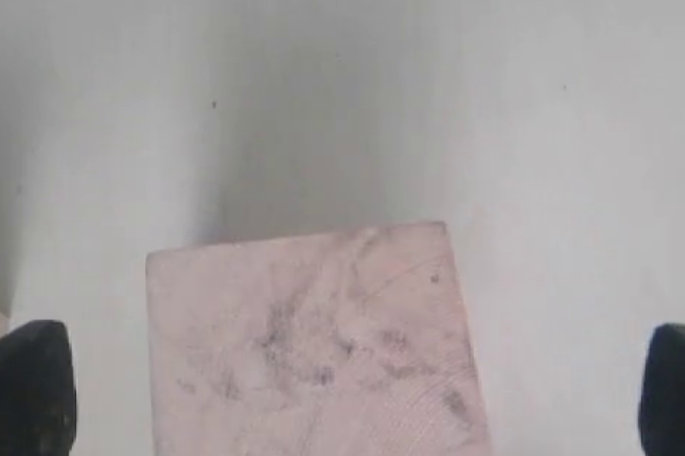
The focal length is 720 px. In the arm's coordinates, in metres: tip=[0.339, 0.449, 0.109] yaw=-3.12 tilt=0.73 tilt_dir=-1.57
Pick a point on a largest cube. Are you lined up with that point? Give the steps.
Largest cube: pixel (321, 386)
Going straight down, the gripper lands at: (343, 395)
Offset right in the image ≈ -0.005 m
Offset up in the image ≈ 0.002 m
Image right, in the arm's axes = (cos(yaw), sin(yaw)) = (cos(-3.12), sin(-3.12)) = (-1.000, -0.022)
Image up, in the arm's axes = (-sin(yaw), cos(yaw)) = (0.022, -1.000)
Move = offset right · image right + offset up · image up = -0.005 · (-1.000, -0.022) + 0.002 · (0.022, -1.000) = (0.005, -0.002) m
Goal = tip + move = (0.339, 0.449) + (0.005, -0.002) = (0.344, 0.447) m
Length of the move = √(0.005² + (-0.002)²) = 0.005 m
Lined up (within 0.02 m)? 0.005 < 0.02, so yes
